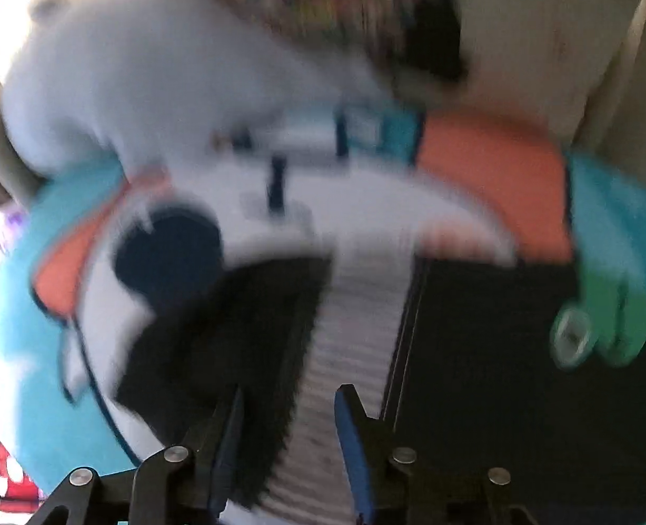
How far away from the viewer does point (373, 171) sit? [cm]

About 21.5 cm.

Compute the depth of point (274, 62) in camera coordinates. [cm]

About 22.1 cm.

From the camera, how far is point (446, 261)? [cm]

About 16.8 cm.

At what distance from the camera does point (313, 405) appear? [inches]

About 5.2 in.

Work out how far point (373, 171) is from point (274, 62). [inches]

About 4.7 in.

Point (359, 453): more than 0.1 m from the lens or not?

No.

